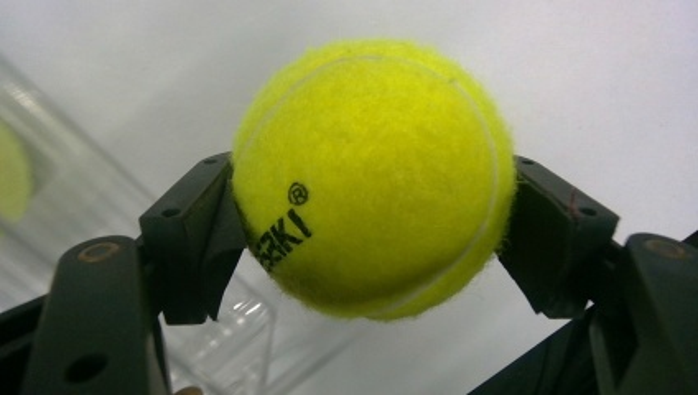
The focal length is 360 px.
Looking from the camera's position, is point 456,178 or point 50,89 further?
point 50,89

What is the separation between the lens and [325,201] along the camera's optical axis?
0.077m

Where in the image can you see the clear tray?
(56,180)

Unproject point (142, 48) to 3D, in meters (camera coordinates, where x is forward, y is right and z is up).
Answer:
(0.156, -0.090, 0.065)

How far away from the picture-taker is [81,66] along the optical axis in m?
0.155

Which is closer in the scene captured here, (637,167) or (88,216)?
(88,216)

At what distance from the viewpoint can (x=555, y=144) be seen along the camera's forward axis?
0.188m

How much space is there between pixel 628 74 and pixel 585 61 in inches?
1.02

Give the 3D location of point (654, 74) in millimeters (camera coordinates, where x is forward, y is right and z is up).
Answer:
(184, 160, 64)

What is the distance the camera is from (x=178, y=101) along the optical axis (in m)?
0.163

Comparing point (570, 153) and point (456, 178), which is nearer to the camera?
point (456, 178)

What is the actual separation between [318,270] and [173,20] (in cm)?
13.7

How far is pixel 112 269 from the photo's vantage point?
0.217ft

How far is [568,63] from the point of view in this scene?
178 mm

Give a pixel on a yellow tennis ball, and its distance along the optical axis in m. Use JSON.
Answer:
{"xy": [371, 165], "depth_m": 0.074}

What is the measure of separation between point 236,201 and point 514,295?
180mm

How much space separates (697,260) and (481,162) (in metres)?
0.043

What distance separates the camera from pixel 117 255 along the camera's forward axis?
0.070 metres

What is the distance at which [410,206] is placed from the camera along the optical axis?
0.076 meters
